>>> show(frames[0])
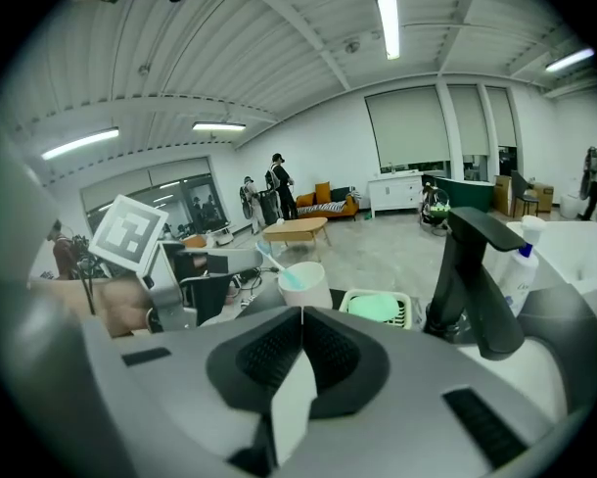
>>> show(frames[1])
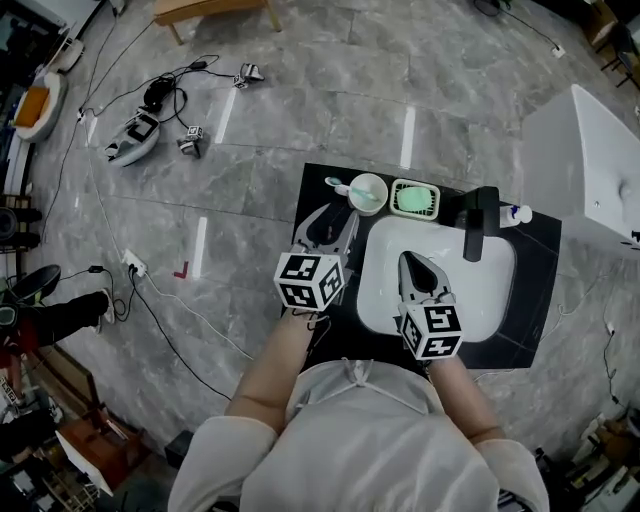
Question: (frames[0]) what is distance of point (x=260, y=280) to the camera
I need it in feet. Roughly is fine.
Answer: about 6 ft

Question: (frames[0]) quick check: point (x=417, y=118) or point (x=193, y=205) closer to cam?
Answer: point (x=417, y=118)

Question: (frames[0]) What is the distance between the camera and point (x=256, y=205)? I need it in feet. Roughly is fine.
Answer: about 13 ft

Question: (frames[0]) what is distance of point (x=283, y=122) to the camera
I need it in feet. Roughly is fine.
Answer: about 11 ft

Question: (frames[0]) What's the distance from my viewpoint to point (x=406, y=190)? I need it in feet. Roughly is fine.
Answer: about 7 ft

